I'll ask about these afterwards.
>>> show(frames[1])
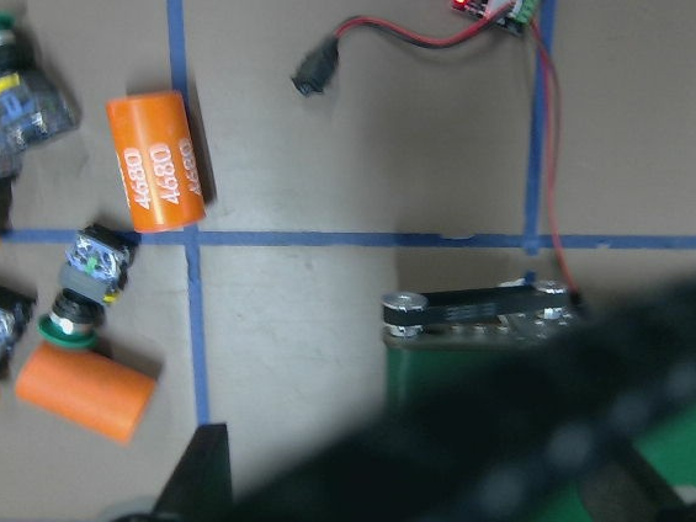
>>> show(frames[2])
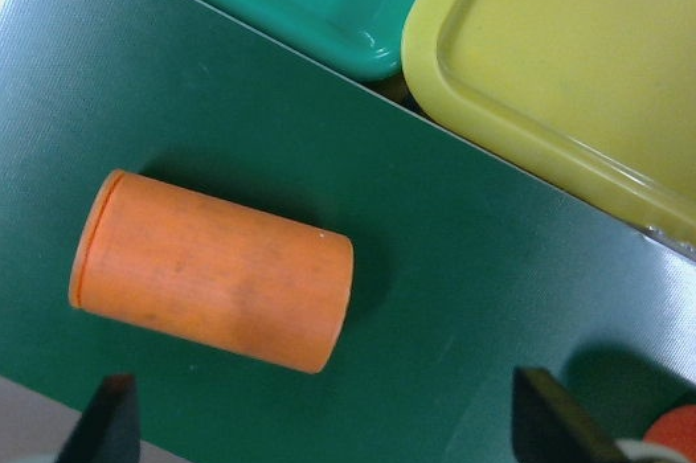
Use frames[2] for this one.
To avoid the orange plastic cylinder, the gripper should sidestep right.
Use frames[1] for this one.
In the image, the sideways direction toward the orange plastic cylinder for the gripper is left.
